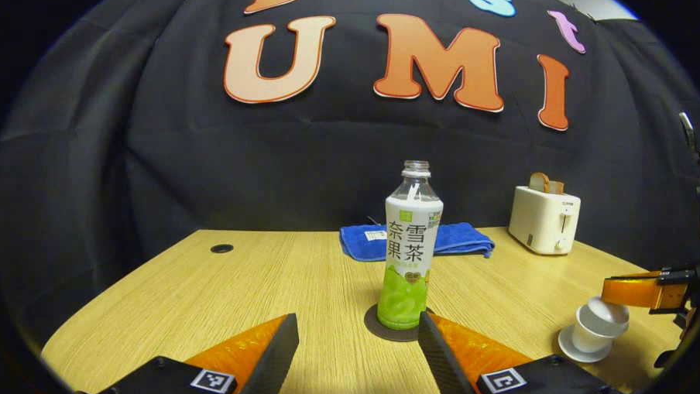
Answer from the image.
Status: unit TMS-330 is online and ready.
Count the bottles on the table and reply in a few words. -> One bottle.
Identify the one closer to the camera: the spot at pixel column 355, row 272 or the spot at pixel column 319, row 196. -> the spot at pixel column 355, row 272
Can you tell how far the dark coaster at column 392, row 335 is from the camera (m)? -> about 0.077 metres
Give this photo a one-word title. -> Tabletop
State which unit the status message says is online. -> The unit that is online is TMS-330.
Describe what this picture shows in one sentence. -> A gripper with orange-and-black fingers faces a bottled drink on a wooden table, with a blue cloth, a toaster and a small white cup-like object nearby and a dark curtain with colorful letters behind.
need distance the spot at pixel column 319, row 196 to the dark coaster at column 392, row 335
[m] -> about 0.139 metres
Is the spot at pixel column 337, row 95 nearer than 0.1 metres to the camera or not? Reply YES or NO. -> NO
